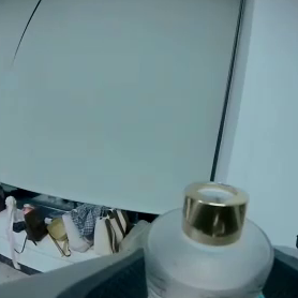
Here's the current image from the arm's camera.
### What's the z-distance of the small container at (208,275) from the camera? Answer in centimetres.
4.9 cm.

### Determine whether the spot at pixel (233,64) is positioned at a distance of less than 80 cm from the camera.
No.

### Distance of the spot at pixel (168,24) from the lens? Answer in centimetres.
104.7 cm.

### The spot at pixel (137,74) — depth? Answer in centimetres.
106.3 cm.

